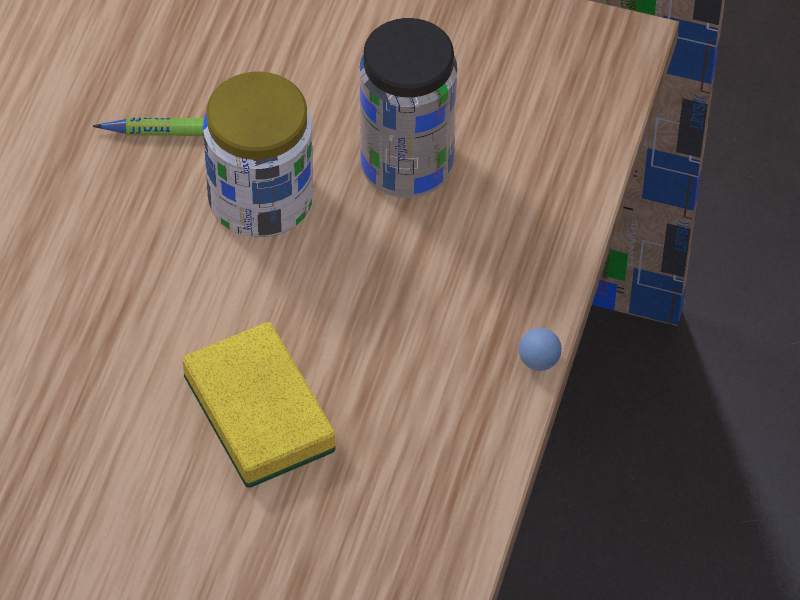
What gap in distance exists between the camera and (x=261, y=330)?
8.186 ft

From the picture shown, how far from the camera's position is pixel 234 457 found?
2442 millimetres

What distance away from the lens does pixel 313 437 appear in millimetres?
2441

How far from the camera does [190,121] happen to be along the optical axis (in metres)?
2.622

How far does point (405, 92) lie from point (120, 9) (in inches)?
13.00

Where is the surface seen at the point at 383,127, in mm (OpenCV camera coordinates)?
(-13, -132, 2525)

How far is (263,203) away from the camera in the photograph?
2.533 m

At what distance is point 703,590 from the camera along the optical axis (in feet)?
10.443

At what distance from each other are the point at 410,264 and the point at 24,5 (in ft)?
1.339

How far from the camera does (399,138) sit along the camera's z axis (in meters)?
2.529

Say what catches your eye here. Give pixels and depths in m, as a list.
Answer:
- jar [407, 108]: 2.498 m

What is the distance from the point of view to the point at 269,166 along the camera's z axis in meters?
2.497

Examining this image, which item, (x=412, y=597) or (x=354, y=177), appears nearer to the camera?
(x=412, y=597)

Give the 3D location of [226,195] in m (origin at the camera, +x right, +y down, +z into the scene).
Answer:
(-0.133, -0.080, 2.537)

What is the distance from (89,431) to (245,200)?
0.217 metres

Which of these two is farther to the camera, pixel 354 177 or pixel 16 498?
pixel 354 177

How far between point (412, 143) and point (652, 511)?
80.8 cm
